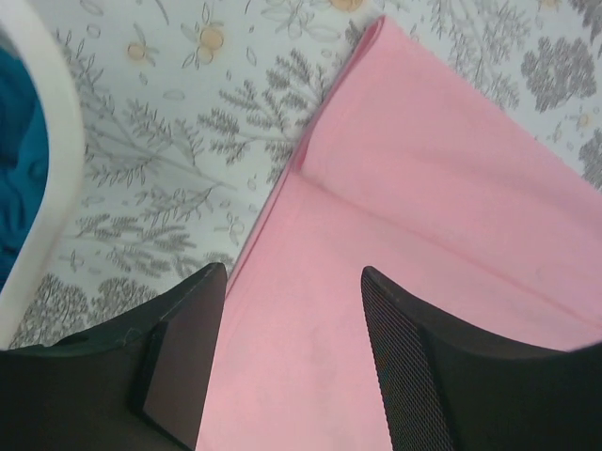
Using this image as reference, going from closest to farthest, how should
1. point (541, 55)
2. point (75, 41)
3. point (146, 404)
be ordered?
1. point (146, 404)
2. point (75, 41)
3. point (541, 55)

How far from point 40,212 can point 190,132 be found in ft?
0.347

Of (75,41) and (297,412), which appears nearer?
(75,41)

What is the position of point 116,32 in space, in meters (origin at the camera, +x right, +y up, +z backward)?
(-0.096, 0.106, -0.197)

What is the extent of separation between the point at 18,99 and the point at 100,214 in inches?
2.81

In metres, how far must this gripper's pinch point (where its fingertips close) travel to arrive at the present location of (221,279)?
0.028

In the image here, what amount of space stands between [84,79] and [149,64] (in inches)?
1.39

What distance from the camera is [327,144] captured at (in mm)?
241

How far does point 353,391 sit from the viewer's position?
0.294 metres

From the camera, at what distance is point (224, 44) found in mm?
212

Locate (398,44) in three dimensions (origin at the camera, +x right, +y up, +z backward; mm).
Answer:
(68, 119, -237)

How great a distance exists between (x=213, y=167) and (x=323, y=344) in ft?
0.498

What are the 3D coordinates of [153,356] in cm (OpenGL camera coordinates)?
(-3.0, -2.7, -7.8)

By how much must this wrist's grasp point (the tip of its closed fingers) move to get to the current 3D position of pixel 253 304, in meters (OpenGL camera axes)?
(-0.026, -0.034, -0.105)

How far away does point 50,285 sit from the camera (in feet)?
0.715

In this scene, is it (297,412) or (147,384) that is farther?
(297,412)

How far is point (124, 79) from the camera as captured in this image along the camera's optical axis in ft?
0.665

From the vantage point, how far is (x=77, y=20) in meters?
0.191

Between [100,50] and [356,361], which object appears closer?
[100,50]

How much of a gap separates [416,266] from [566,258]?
15.2 cm

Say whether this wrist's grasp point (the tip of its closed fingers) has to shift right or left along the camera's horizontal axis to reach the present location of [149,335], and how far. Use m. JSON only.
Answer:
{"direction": "left", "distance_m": 0.029}

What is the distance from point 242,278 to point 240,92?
0.388 feet

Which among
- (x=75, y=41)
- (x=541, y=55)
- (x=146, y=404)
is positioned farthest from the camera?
(x=541, y=55)

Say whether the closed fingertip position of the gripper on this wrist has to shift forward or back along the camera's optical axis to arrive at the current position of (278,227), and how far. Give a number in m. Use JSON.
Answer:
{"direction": "forward", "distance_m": 0.096}

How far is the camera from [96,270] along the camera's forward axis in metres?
0.223

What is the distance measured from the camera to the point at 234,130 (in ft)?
0.736

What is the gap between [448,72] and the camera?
0.822 ft
